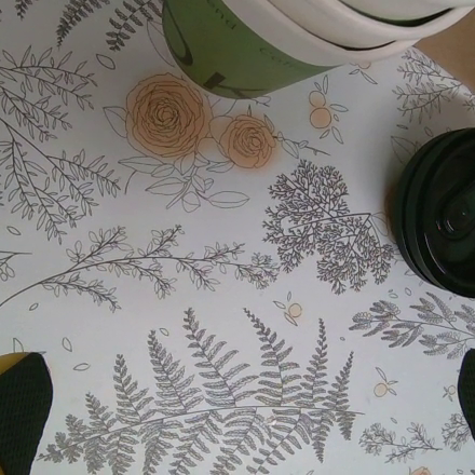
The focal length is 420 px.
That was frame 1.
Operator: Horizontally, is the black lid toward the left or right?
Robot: right
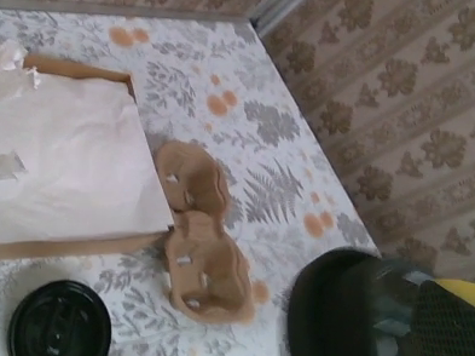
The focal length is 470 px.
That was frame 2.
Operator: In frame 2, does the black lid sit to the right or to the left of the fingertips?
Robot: left
